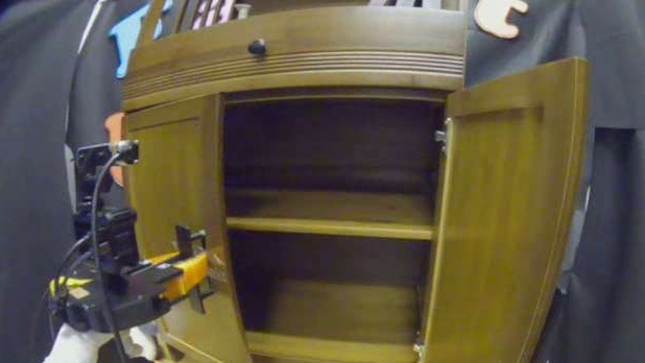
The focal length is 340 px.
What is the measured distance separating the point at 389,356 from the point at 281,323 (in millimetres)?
210

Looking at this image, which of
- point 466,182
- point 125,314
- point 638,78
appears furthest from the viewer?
point 638,78

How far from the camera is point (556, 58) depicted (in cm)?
76.9

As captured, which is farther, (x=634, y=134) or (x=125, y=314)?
(x=634, y=134)

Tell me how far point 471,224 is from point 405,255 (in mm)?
446

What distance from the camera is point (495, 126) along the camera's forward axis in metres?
0.220

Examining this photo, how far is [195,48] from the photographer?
42.1 cm

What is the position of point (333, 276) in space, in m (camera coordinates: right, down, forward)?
(0.021, 0.243, 0.717)

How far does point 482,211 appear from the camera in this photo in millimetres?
237

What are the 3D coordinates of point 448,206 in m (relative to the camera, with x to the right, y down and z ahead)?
(0.139, 0.028, 0.347)

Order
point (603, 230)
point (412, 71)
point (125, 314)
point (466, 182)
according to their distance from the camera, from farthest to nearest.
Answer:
point (603, 230) > point (412, 71) > point (466, 182) > point (125, 314)

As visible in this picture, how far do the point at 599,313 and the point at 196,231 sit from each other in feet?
3.075

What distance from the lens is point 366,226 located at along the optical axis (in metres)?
0.409

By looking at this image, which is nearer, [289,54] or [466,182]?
[466,182]

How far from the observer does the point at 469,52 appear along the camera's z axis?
76.2 cm

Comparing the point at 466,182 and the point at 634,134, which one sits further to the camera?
the point at 634,134

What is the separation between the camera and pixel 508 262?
177 mm

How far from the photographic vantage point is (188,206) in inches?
13.78

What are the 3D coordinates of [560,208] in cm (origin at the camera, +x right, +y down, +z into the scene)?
(10.9, 0.8, 12.4)

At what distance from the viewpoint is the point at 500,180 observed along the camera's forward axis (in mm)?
206

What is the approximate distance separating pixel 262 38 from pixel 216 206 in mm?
255

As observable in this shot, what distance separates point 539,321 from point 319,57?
1.256 ft

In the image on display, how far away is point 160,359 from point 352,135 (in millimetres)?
620
